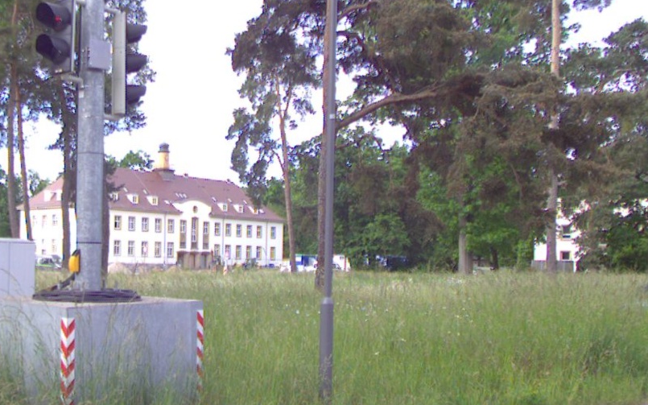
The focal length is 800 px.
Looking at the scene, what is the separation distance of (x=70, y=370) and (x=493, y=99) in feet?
45.4

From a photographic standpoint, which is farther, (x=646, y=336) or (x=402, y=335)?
(x=646, y=336)

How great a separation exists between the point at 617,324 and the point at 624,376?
670 millimetres

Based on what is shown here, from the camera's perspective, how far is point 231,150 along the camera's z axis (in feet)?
231

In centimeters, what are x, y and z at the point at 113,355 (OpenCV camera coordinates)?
(-152, 106, 557)

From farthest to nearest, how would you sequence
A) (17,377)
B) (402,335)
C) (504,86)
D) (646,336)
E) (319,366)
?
(504,86) → (646,336) → (402,335) → (319,366) → (17,377)

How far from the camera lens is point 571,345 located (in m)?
9.34

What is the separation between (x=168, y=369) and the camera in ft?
20.3

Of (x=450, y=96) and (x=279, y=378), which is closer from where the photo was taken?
(x=279, y=378)

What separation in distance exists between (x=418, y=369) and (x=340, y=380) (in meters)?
0.89

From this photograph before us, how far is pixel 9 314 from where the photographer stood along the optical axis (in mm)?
5093

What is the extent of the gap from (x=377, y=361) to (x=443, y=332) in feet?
4.94

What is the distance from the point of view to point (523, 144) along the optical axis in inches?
806

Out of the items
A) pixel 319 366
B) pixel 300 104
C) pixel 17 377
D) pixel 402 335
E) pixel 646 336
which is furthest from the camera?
pixel 300 104

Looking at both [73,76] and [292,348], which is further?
[292,348]

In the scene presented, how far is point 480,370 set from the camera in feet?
26.7

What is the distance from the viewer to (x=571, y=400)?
8332 mm

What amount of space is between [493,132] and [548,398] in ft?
45.5

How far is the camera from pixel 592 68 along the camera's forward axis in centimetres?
6446

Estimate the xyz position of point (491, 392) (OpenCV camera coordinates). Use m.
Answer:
(1.53, 1.74, 7.98)

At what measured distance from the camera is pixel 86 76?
21.3 ft

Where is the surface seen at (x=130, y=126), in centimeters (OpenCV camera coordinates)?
(-1417, -549, 5768)

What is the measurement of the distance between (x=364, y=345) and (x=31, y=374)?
424 centimetres
